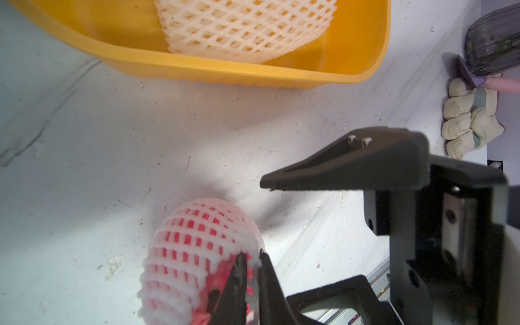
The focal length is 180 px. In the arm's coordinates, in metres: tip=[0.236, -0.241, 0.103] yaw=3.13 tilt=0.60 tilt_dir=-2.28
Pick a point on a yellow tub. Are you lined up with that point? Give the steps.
Yellow tub: pixel (112, 29)
Where the gripper would land if lowered vertically: (255, 263)
Offset right in the image ≈ -0.079 m
Offset up in the image ≈ 0.137 m
Image right, in the arm's axes = (cos(yaw), sin(yaw)) = (cos(3.13), sin(3.13)) = (-1.000, 0.012)
Image up, in the arm's axes = (-sin(yaw), cos(yaw)) = (-0.012, -1.000)
Move = offset right × image right + offset up × image up = -0.079 × (-1.000, 0.012) + 0.137 × (-0.012, -1.000) = (0.077, -0.138) m
Goal = tip + move = (0.236, -0.241) + (0.077, -0.138) = (0.313, -0.379) m
Distance to move = √(0.077² + (-0.138)²) = 0.158 m
Lined up (within 0.02 m)? 0.158 ≥ 0.02, so no
